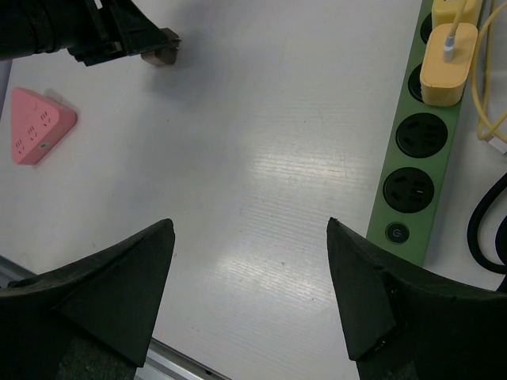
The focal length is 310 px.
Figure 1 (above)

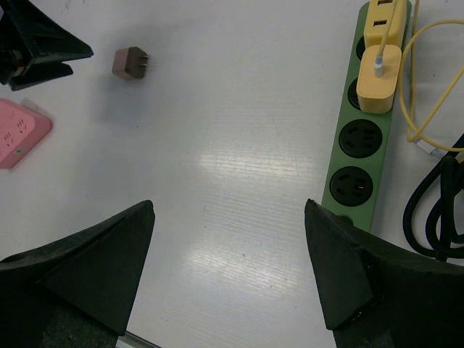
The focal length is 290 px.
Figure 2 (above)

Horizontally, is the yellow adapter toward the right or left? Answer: right
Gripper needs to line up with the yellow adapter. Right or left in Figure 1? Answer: right
